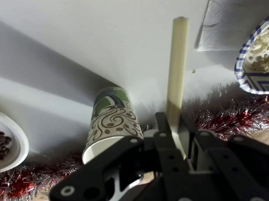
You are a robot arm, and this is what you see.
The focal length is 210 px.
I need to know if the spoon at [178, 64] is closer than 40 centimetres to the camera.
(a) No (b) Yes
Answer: b
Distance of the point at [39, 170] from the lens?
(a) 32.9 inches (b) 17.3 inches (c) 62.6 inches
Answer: b
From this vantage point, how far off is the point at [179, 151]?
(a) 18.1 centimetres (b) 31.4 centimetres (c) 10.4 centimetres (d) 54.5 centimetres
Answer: c
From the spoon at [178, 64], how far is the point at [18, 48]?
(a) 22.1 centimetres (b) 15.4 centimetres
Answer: a
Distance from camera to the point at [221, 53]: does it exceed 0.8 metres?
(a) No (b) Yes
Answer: a
